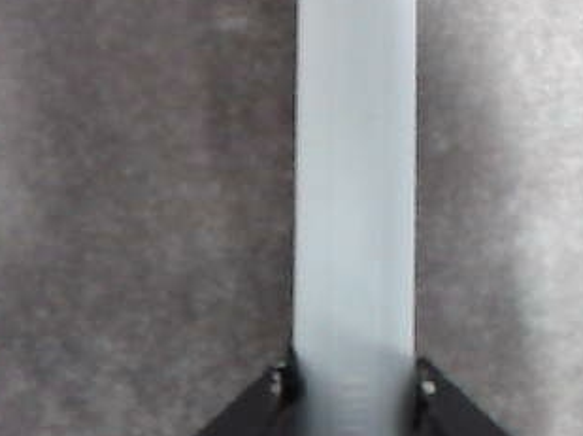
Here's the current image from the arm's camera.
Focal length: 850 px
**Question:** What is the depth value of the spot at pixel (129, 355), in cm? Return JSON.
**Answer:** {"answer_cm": 13.4}

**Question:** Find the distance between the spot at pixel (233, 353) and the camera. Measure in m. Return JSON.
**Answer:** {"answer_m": 0.137}

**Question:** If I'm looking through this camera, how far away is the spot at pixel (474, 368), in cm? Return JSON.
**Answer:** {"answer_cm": 14.3}

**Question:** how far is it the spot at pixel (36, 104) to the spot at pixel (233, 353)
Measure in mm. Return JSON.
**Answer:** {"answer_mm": 50}

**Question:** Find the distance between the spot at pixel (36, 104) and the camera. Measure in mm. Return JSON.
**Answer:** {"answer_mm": 137}

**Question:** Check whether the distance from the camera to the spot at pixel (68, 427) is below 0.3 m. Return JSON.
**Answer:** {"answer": true}

